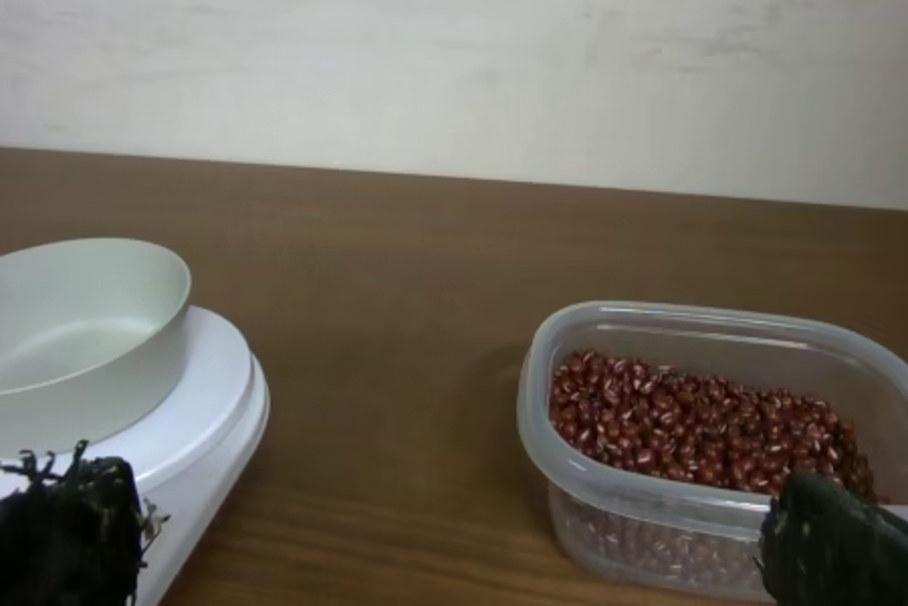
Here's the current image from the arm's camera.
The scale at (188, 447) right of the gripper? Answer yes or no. No
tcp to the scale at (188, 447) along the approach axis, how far 15cm ahead.
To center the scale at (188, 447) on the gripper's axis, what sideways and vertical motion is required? Move the gripper 12cm to the left and 12cm down.
